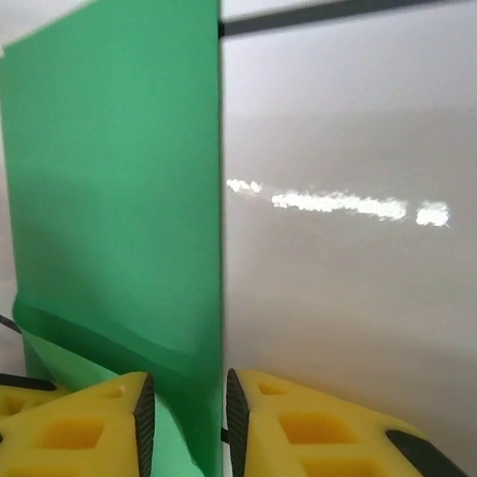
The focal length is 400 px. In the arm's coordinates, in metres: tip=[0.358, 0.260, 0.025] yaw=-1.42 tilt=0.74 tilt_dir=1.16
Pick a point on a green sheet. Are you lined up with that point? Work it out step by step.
Green sheet: pixel (109, 90)
Spot straight below the gripper: (219, 373)
Error right in the picture ≈ -0.034 m
Error up in the picture ≈ 0.077 m
Picture right, in the arm's axes = (cos(yaw), sin(yaw)) = (cos(-1.42), sin(-1.42)) = (0.150, -0.989)
Picture up, in the arm's axes = (-sin(yaw), cos(yaw)) = (0.989, 0.150)
Move = error right × picture right + error up × picture up = -0.034 × (0.150, -0.989) + 0.077 × (0.989, 0.150) = (0.071, 0.045) m
New position = tip + move = (0.358, 0.260) + (0.071, 0.045) = (0.429, 0.305) m
Length of the move = √(0.071² + 0.045²) = 0.084 m
Lined up (within 0.02 m)? 0.084 ≥ 0.02, so no
